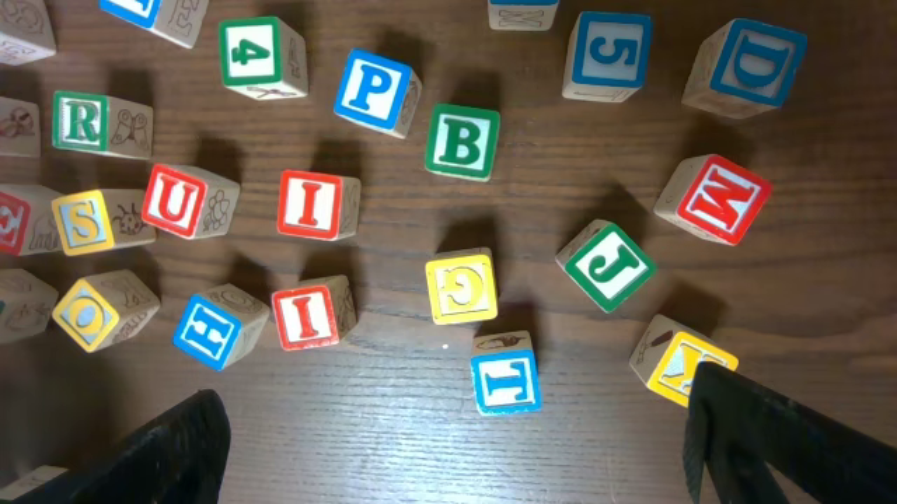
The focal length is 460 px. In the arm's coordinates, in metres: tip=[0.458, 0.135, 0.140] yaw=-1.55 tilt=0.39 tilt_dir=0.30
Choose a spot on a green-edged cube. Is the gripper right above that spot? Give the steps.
Green-edged cube: pixel (463, 142)
Spot straight below the gripper: (473, 311)
Offset right in the picture ~ -0.004 m
Offset up in the picture ~ 0.077 m
Picture right, in the arm's axes = (cos(yaw), sin(yaw)) = (cos(-1.55), sin(-1.55)) = (0.021, -1.000)
Picture up, in the arm's axes = (-sin(yaw), cos(yaw)) = (1.000, 0.021)
Move = offset right * picture right + offset up * picture up = -0.004 * (0.021, -1.000) + 0.077 * (1.000, 0.021) = (0.077, 0.006) m
Target = tip + move = (0.458, 0.135) + (0.077, 0.006) = (0.535, 0.141) m
Length of the move = sqrt(0.077**2 + 0.006**2) = 0.077 m
Lined up (within 0.02 m)? 0.077 >= 0.02, so no
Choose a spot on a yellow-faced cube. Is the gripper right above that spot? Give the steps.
Yellow-faced cube: pixel (459, 270)
Spot straight below the gripper: (473, 311)
Offset right in the picture ~ -0.007 m
Offset up in the picture ~ 0.019 m
Picture right, in the arm's axes = (cos(yaw), sin(yaw)) = (cos(-1.55), sin(-1.55)) = (0.021, -1.000)
Picture up, in the arm's axes = (-sin(yaw), cos(yaw)) = (1.000, 0.021)
Move = offset right * picture right + offset up * picture up = -0.007 * (0.021, -1.000) + 0.019 * (1.000, 0.021) = (0.019, 0.007) m
Target = tip + move = (0.458, 0.135) + (0.019, 0.007) = (0.477, 0.142) m
Length of the move = sqrt(0.019**2 + 0.007**2) = 0.02025 m
Lined up (within 0.02 m)? 0.02025 >= 0.02, so no
